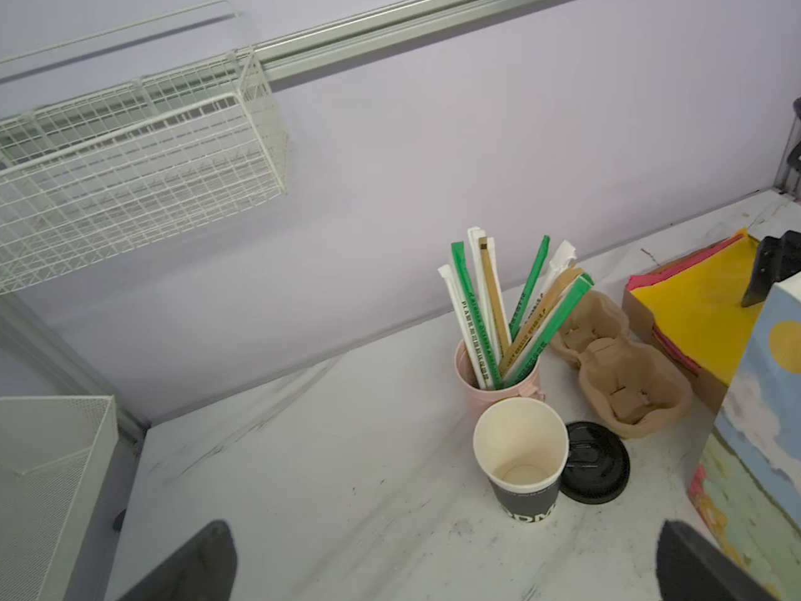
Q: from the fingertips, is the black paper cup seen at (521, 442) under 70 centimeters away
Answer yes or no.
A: yes
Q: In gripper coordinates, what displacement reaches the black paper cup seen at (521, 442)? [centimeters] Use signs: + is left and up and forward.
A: (-7.8, -22.5, 27.0)
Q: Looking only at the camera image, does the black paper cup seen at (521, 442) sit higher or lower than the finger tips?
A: higher
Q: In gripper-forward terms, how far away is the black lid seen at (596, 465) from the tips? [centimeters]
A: 27.4
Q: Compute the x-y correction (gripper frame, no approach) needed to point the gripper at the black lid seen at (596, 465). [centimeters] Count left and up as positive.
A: (-16.3, -26.1)
